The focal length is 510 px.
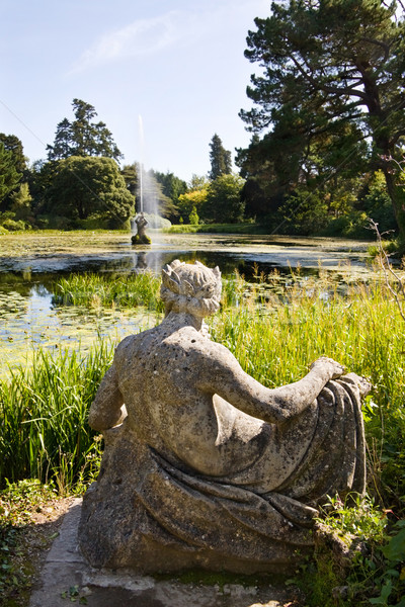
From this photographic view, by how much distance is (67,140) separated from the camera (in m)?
47.2

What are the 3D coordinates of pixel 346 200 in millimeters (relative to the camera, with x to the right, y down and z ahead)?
(10028, -7143, 35375)

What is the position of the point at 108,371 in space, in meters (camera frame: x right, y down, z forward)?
(-0.44, 0.32, 2.38)

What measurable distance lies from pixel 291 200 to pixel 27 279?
2360cm

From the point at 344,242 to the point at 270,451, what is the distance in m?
25.1

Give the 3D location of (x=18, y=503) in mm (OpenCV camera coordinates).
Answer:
(-1073, 1168, 2973)

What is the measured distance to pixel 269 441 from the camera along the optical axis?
2260 millimetres

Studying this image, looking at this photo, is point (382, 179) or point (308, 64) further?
point (382, 179)

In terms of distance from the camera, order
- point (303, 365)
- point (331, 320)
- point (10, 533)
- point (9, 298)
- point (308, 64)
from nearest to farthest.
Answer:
point (10, 533), point (303, 365), point (331, 320), point (9, 298), point (308, 64)

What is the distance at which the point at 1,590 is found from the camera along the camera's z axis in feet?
7.18

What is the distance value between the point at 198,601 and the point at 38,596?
0.68m

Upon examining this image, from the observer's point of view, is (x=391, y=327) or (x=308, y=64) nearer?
(x=391, y=327)

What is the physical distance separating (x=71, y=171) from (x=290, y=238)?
56.0ft

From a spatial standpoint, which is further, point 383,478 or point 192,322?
point 383,478

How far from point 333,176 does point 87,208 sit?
1056 inches

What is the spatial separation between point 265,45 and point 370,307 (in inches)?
636

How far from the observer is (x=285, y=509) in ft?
7.29

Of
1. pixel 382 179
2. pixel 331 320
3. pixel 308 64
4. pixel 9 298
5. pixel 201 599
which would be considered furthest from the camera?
pixel 382 179

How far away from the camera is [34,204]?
4247 centimetres

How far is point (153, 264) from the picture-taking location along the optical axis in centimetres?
1480

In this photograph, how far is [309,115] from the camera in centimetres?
1705

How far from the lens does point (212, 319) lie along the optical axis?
5754 millimetres

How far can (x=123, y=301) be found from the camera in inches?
354
